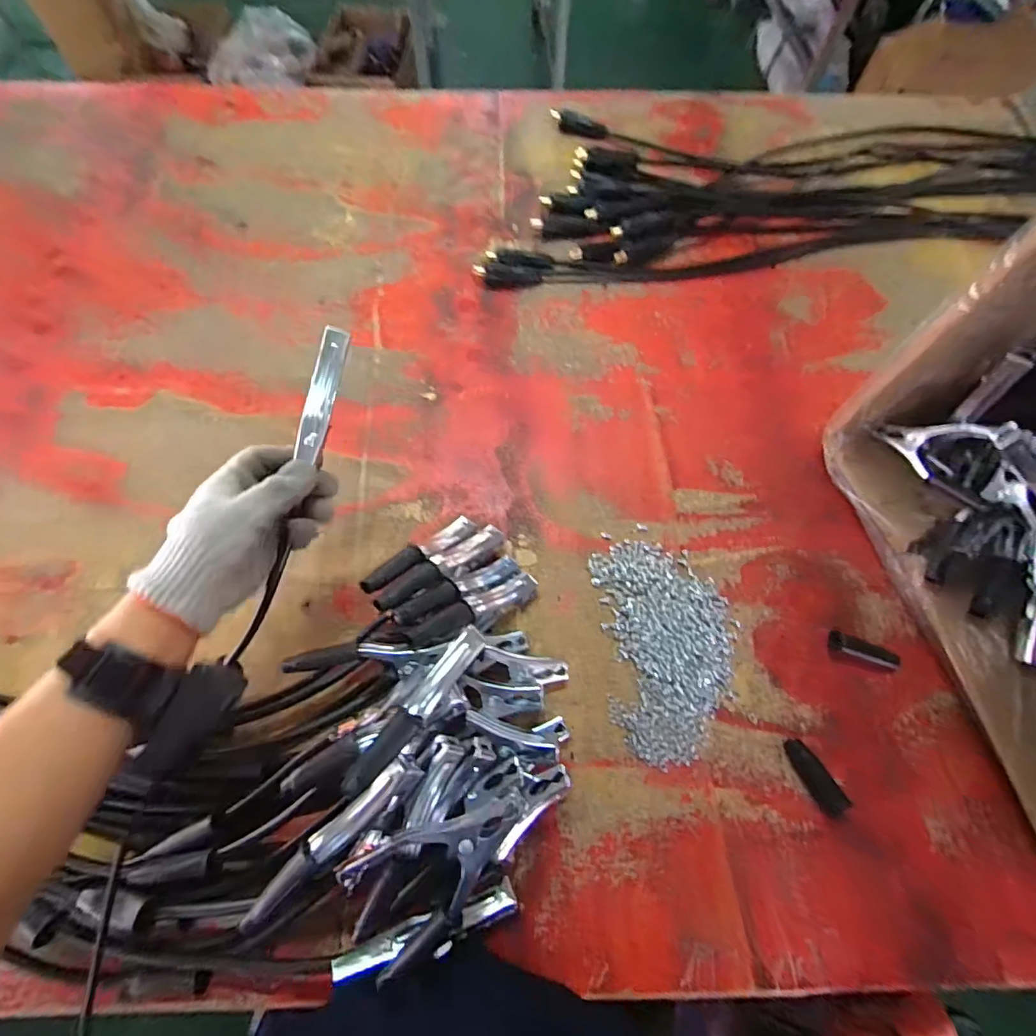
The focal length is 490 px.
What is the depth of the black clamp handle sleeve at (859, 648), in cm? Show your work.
Edges: (827, 639), (900, 666)
Physical span: about 7.6 cm
Apparent span = sqrt((900 - 827)^2 + (666 - 639)^2) = 78 px
Distance = focal length * physical span / apparent span = 490 * 7.6 / 78 = 47.7 cm
